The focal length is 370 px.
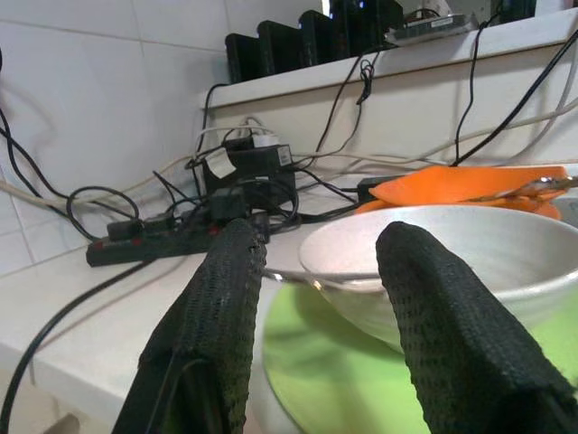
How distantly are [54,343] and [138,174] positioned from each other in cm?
42.5

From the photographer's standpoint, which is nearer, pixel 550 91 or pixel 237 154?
pixel 550 91

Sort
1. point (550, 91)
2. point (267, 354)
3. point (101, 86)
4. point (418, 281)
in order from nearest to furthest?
point (418, 281), point (267, 354), point (550, 91), point (101, 86)

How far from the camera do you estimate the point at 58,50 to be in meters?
0.570

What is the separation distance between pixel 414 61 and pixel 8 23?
60.4 cm

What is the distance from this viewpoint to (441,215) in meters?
0.274

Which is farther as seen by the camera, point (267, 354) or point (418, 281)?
point (267, 354)

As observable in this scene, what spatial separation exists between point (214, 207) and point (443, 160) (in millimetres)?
391

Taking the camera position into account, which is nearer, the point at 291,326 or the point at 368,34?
the point at 291,326

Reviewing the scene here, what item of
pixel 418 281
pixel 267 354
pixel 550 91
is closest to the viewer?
pixel 418 281

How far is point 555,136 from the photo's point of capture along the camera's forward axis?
538 mm

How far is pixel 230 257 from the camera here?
7.8 cm

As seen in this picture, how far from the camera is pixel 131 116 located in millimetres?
671

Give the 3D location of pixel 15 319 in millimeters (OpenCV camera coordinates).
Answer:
(-276, 101, 358)

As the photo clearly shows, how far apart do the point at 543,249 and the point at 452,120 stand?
44.0 cm

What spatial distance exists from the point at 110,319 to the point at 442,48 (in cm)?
57.4

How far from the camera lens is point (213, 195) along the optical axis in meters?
0.490

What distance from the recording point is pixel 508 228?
23.2cm

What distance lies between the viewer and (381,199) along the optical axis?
0.422 m

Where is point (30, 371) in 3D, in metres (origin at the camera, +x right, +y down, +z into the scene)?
(-0.201, 0.117, 0.276)

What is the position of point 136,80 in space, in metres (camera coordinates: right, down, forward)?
(-0.296, -0.260, 0.683)

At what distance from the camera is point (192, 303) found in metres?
0.066

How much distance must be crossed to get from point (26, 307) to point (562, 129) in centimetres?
73.2
